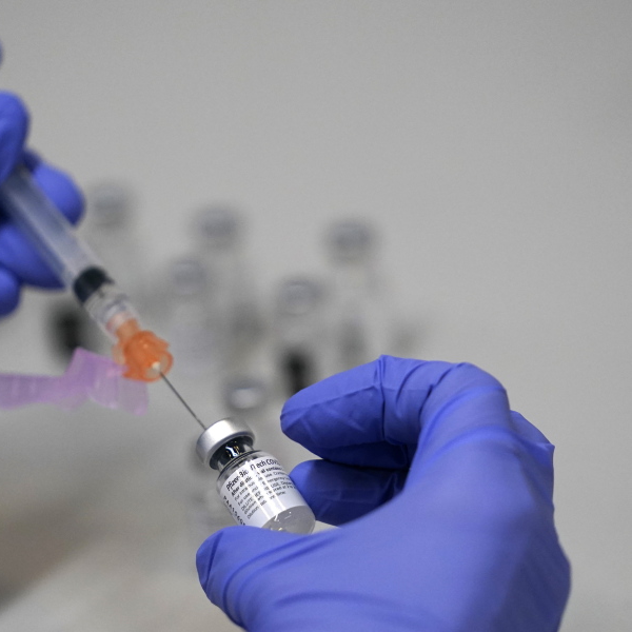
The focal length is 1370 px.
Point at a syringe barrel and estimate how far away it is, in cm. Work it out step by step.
Pixel: (44, 226)
Opposite edges: (6, 178), (80, 273)
Apparent size = sqrt((80 - 6)**2 + (273 - 178)**2) = 120 px
True size ~ 3.2 cm
Depth = focal length * true size / apparent size = 1370 * 3.2 / 120 = 36.5 cm
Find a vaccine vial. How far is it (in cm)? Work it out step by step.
Pixel: (253, 480)
Opposite edges: (206, 429), (301, 533)
Apparent size = sqrt((301 - 206)**2 + (533 - 429)**2) = 141 px
True size ~ 2.9 cm
Depth = focal length * true size / apparent size = 1370 * 2.9 / 141 = 28.2 cm
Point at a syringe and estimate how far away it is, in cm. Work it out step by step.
Pixel: (84, 276)
Opposite edges: (8, 177), (160, 375)
Apparent size = sqrt((160 - 8)**2 + (375 - 177)**2) = 250 px
True size ~ 6.3 cm
Depth = focal length * true size / apparent size = 1370 * 6.3 / 250 = 34.5 cm
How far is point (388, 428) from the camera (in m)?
0.30
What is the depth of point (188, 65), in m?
0.53
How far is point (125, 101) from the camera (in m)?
0.52
